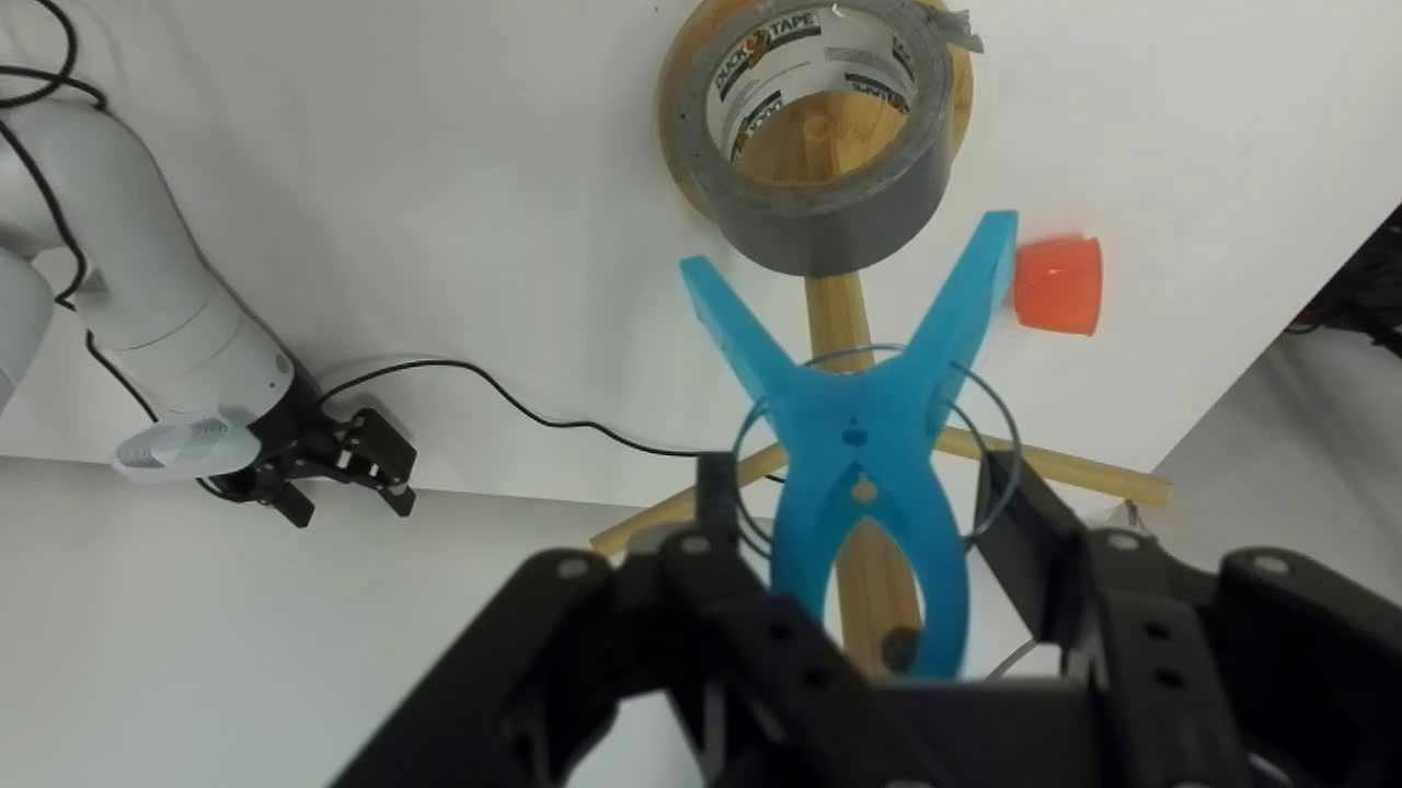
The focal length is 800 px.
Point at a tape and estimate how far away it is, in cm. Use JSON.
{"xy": [791, 50], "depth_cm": 32.8}
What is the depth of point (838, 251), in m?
0.305
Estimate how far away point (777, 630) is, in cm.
9.6
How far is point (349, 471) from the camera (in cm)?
61.1
